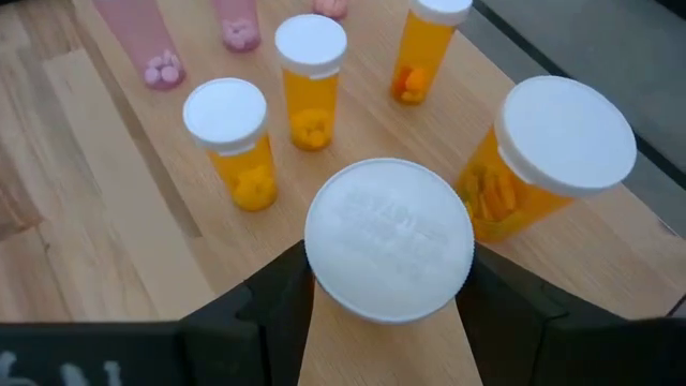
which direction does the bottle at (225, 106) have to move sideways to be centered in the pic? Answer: Right.
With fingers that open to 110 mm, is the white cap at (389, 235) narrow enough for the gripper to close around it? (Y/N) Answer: Y.
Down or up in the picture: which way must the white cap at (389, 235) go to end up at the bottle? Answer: Up.
